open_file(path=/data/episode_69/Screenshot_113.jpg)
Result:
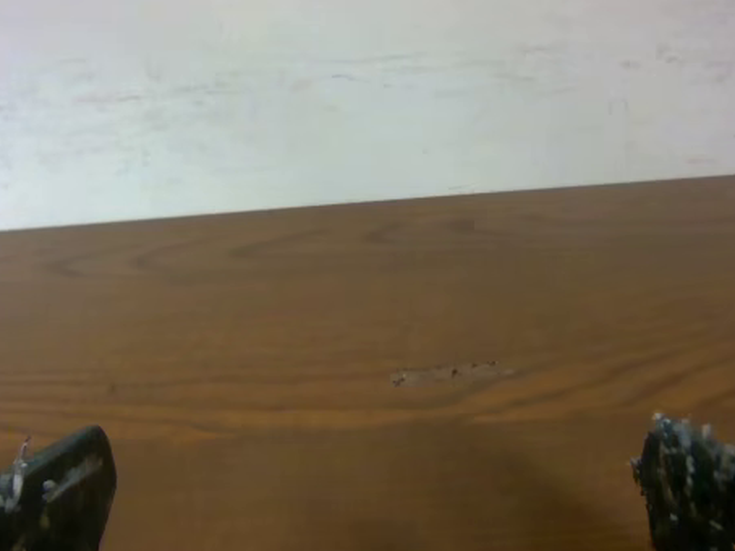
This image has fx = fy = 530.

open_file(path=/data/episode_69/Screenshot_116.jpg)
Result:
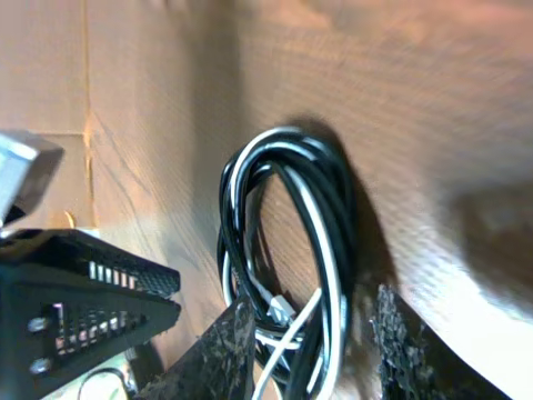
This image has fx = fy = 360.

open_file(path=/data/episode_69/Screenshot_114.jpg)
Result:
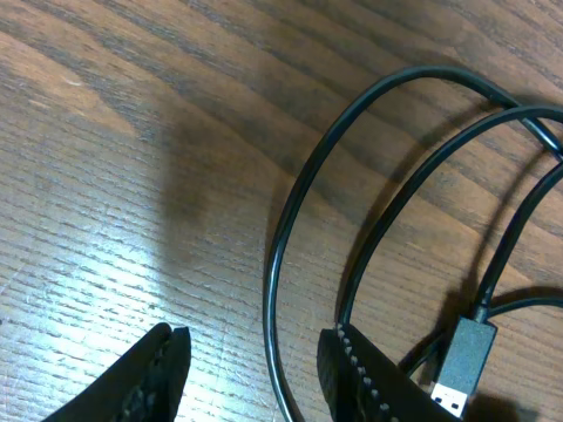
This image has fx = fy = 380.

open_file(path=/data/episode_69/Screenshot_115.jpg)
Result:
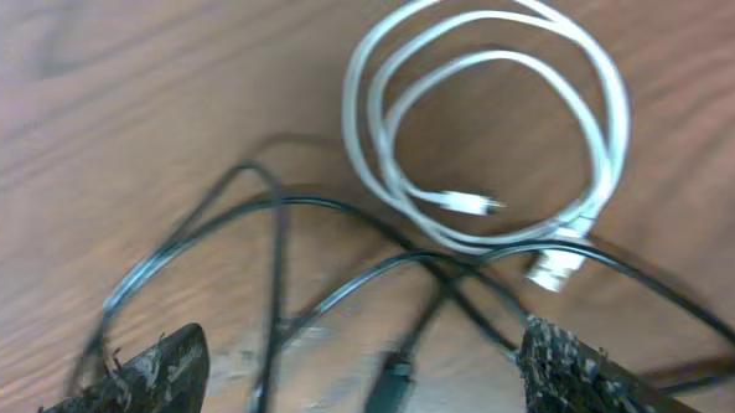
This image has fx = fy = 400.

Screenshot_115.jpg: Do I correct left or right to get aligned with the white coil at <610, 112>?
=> right
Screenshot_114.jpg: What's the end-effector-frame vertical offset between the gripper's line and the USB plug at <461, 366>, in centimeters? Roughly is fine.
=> down by 4
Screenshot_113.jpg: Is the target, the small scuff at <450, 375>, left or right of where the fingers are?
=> right
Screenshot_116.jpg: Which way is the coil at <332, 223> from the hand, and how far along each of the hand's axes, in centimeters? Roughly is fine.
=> right by 1, up by 1, forward by 4
